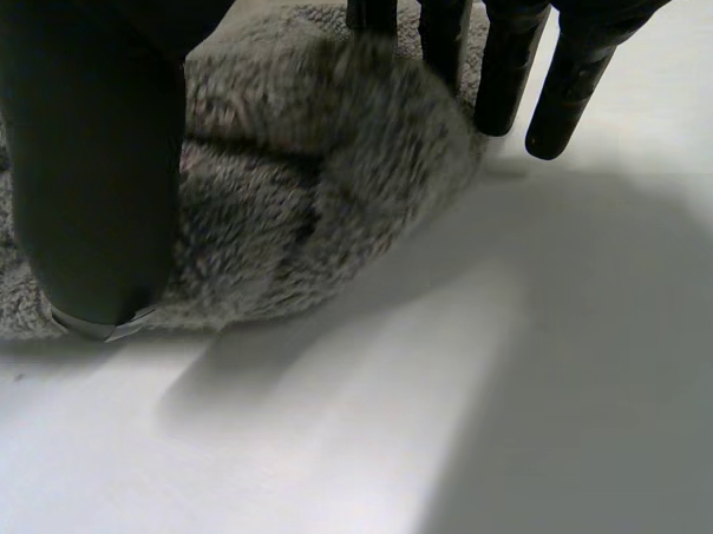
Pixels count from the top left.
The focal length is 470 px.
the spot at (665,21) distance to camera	10 inches
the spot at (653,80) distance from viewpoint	8 inches
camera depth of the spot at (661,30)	10 inches
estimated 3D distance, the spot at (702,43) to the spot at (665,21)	2 inches
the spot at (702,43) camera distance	9 inches
